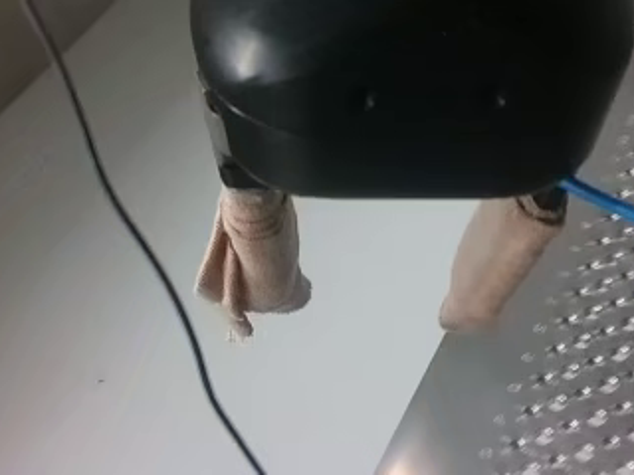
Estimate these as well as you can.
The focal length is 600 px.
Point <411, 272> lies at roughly 115.6 centimeters from the camera.
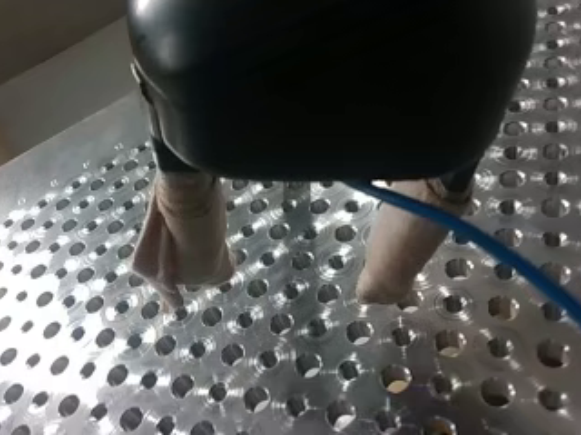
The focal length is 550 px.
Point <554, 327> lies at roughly 16.4 centimeters from the camera.
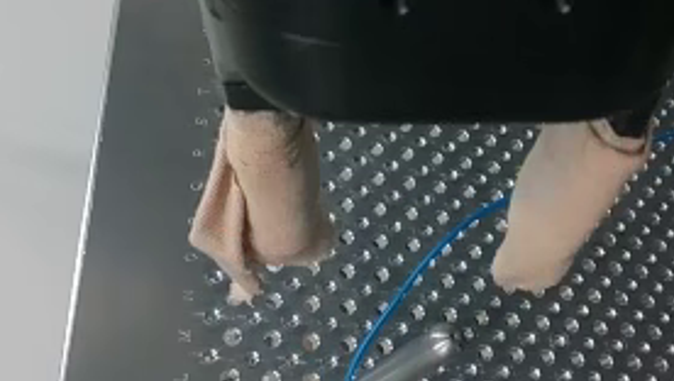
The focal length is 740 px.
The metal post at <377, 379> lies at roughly 27.0 centimeters from the camera.
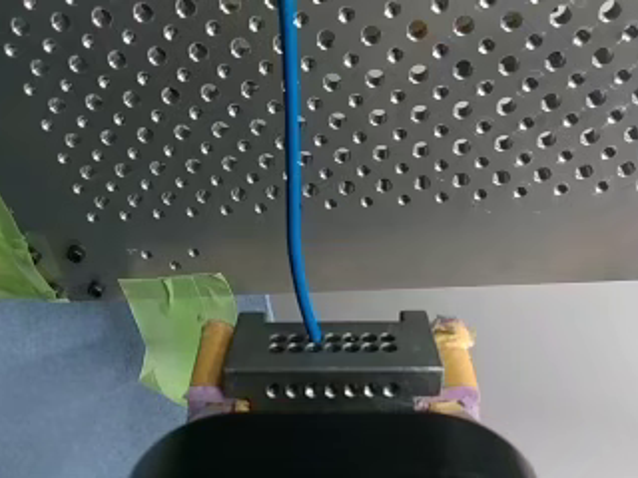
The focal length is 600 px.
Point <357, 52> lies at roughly 27.4 centimeters from the camera.
